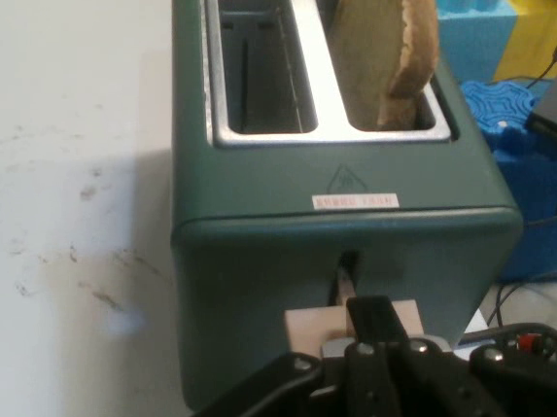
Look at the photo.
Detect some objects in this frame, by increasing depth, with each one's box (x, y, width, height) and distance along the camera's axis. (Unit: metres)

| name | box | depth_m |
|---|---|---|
| green toaster | [171, 0, 351, 408] | 0.205 |
| bread slice | [329, 0, 110, 131] | 0.247 |
| blue plastic container | [437, 0, 81, 83] | 1.082 |

